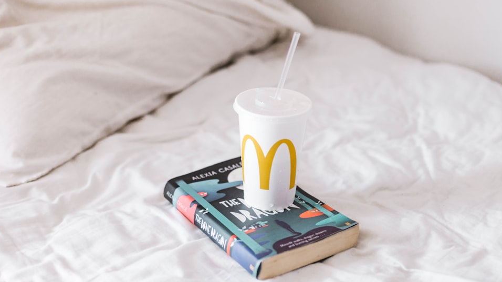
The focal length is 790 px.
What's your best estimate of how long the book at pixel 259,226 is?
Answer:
0.216 meters
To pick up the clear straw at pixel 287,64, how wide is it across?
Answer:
0.006 meters
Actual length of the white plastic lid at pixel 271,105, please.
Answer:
0.088 meters
